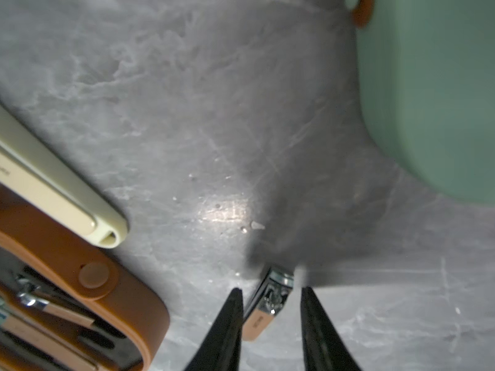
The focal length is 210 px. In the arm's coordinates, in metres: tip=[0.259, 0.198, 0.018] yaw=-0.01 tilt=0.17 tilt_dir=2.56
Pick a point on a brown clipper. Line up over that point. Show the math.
Brown clipper: pixel (262, 318)
Spot straight below the gripper: (263, 283)
Error right in the image ≈ 0.000 m
Error up in the image ≈ -0.021 m
Image right, in the arm's axes = (cos(yaw), sin(yaw)) = (cos(-0.01), sin(-0.01)) = (1.000, -0.010)
Image up, in the arm's axes = (-sin(yaw), cos(yaw)) = (0.010, 1.000)
Move = error right × image right + error up × image up = 0.000 × (1.000, -0.010) + (-0.021) × (0.010, 1.000) = (0.000, -0.021) m
Target = tip + move = (0.259, 0.198) + (0.000, -0.021) = (0.259, 0.177) m
Distance to move = √(0.000² + (-0.021)²) = 0.021 m
Already lined up (within 0.02 m)? 0.021 ≥ 0.02, so no
